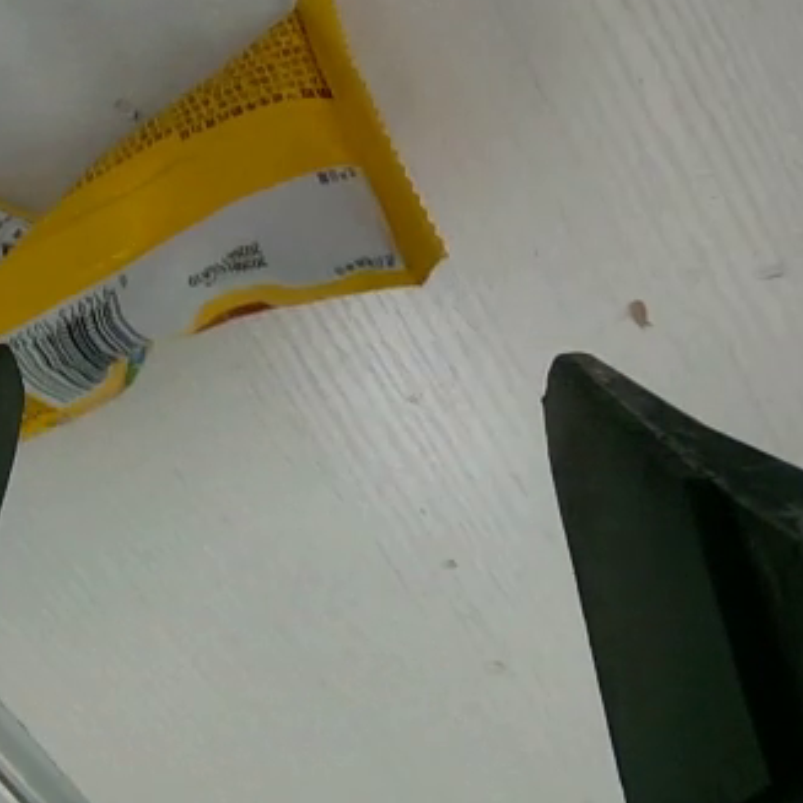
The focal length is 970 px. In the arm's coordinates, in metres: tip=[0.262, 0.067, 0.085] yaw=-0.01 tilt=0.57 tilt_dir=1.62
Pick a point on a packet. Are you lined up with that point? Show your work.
Packet: at (259, 195)
Going straight down, the gripper lands at: (291, 305)
Offset right in the picture ≈ -0.005 m
Offset up in the picture ≈ 0.020 m
Picture right, in the arm's axes = (cos(yaw), sin(yaw)) = (cos(-0.01), sin(-0.01)) = (1.000, -0.010)
Picture up, in the arm's axes = (-sin(yaw), cos(yaw)) = (0.010, 1.000)
Move = offset right × picture right + offset up × picture up = -0.005 × (1.000, -0.010) + 0.020 × (0.010, 1.000) = (-0.005, 0.020) m
New position = tip + move = (0.262, 0.067) + (-0.005, 0.020) = (0.257, 0.087) m
Length of the move = √((-0.005)² + 0.020²) = 0.021 m
Lined up (within 0.02 m)? 0.021 ≥ 0.02, so no
